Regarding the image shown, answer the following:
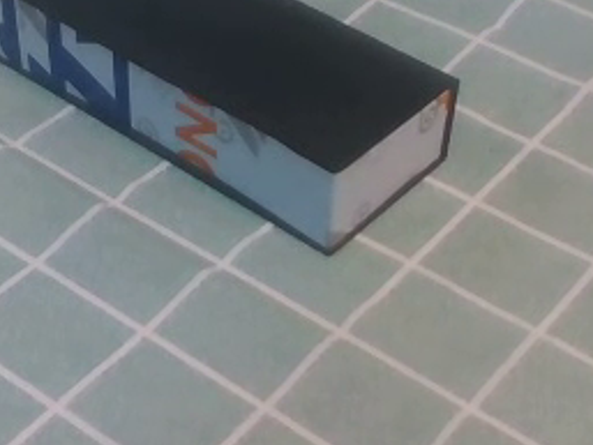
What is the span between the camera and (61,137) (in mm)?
542

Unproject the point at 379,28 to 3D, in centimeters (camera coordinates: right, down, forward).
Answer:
(3.6, -8.4, 61.2)

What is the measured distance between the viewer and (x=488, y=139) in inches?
21.94

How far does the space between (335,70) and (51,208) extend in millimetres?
115

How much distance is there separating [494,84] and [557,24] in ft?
0.18

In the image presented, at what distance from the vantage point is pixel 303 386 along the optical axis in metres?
0.45

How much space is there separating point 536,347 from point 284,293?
0.286ft

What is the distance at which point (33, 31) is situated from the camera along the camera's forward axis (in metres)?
0.54

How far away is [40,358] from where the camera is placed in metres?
0.46

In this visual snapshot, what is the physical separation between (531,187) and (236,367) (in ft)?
0.48

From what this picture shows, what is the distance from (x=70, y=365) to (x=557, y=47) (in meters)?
0.27

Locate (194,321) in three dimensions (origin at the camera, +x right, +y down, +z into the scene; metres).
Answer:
(-0.034, 0.034, 0.472)

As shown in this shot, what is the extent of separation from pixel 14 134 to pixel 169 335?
123 mm

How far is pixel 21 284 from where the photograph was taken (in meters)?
0.48

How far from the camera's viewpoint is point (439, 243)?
1.670 feet

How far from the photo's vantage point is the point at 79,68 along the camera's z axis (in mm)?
529

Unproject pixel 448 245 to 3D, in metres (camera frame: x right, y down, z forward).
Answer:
(0.055, 0.008, 0.508)

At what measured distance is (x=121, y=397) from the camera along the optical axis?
445 millimetres
